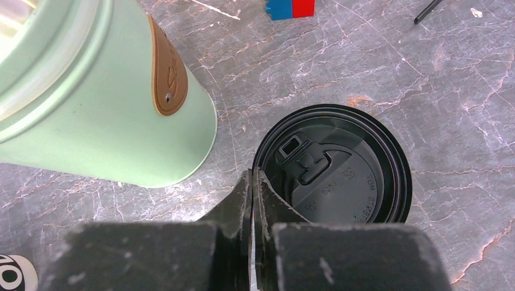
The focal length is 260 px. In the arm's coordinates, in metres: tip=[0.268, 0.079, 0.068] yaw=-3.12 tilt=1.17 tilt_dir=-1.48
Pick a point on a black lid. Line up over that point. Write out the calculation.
Black lid: at (331, 160)
Where the gripper would land: (267, 188)
Error right in the picture ≈ 0.047 m
Error up in the picture ≈ 0.013 m
Picture right, in the arm's axes = (cos(yaw), sin(yaw)) = (cos(-3.12), sin(-3.12)) = (-1.000, -0.022)
Picture up, in the arm's axes = (-sin(yaw), cos(yaw)) = (0.022, -1.000)
Move = error right × picture right + error up × picture up = 0.047 × (-1.000, -0.022) + 0.013 × (0.022, -1.000) = (-0.047, -0.014) m
Goal = tip + move = (0.268, 0.079) + (-0.047, -0.014) = (0.221, 0.065) m
Distance to move = √((-0.047)² + (-0.014)²) = 0.049 m
Lined up before the move (within 0.02 m)? 0.049 ≥ 0.02, so no
